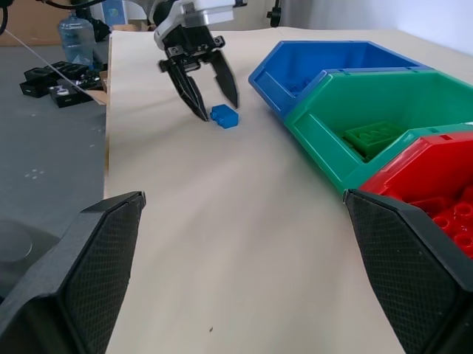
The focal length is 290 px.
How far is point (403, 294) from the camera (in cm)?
7.1
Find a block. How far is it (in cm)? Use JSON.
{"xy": [225, 116], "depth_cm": 33.9}
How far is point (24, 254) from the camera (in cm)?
33.6
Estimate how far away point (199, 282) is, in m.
0.189
